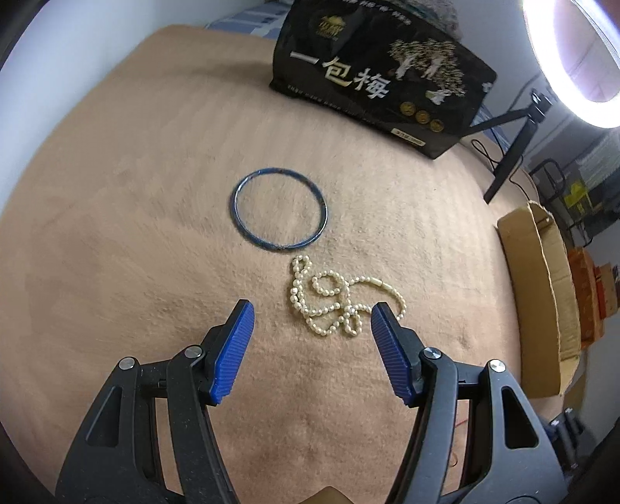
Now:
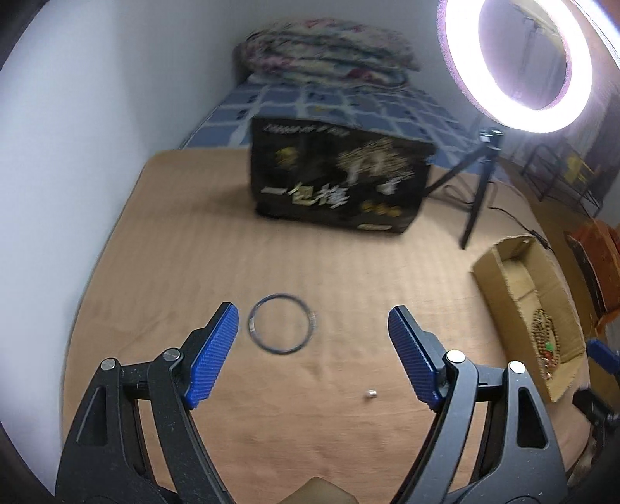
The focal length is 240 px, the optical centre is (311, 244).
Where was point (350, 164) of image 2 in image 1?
[404, 56]
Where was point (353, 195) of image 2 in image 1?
[393, 92]
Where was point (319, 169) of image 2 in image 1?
[364, 50]
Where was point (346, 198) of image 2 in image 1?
[385, 92]
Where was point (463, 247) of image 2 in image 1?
[488, 201]
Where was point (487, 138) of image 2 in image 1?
[537, 101]
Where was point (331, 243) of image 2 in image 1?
[357, 136]
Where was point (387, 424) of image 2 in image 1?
hidden
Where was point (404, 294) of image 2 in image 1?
[437, 218]
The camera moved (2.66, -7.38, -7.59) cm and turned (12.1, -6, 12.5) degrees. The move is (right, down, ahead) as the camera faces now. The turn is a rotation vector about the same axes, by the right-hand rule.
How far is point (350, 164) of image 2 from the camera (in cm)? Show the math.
Same point in image 1: (404, 56)
Lens distortion: too large to triangulate
Depth: about 28.2 cm
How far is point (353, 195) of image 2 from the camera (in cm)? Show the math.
Same point in image 1: (393, 92)
Lens distortion: too large to triangulate
Depth: about 30.8 cm
